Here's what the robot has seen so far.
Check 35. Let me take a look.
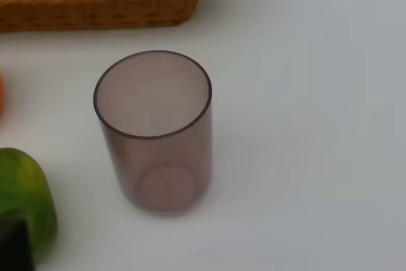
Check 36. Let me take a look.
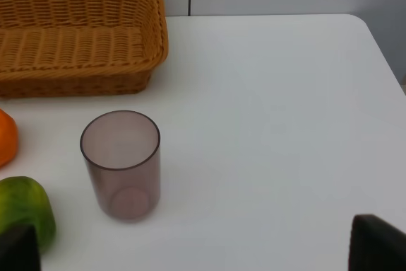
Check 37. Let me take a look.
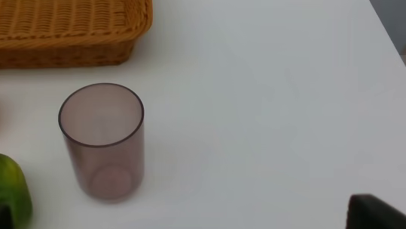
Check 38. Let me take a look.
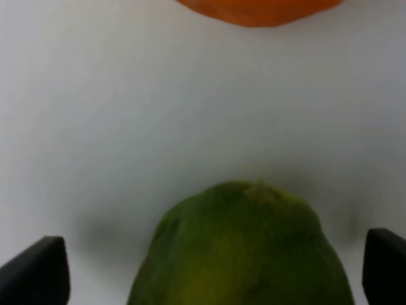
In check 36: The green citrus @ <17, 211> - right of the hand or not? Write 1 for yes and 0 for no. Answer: 0
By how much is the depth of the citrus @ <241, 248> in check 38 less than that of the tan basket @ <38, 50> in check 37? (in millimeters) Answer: 417 mm
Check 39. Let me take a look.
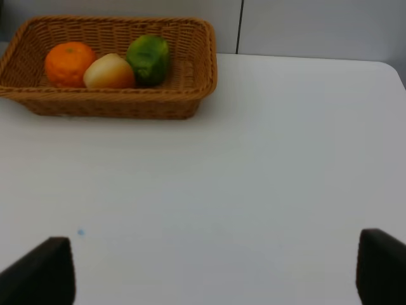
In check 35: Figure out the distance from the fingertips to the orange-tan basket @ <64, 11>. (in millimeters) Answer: 430 mm
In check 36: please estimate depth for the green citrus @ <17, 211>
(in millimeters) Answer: 367 mm
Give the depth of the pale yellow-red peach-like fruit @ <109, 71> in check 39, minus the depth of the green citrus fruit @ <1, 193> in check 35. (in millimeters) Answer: 151 mm
